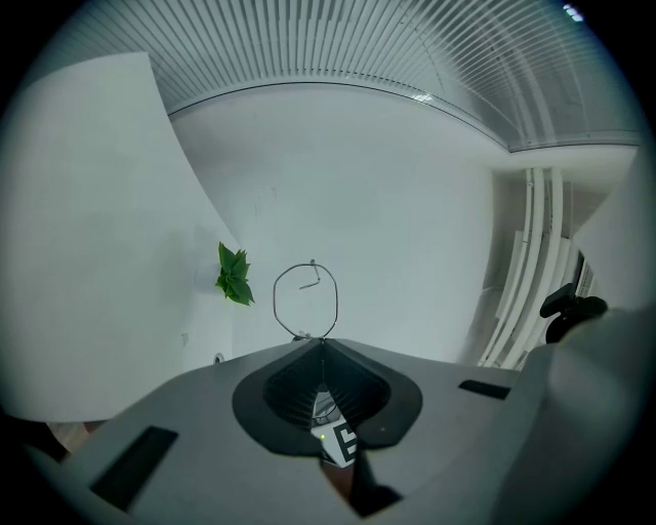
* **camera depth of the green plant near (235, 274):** 37.6 cm
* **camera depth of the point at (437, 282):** 71.5 cm
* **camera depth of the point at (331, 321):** 65.6 cm
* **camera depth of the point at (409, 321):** 69.2 cm
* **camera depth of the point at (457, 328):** 75.4 cm
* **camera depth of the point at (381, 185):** 65.6 cm
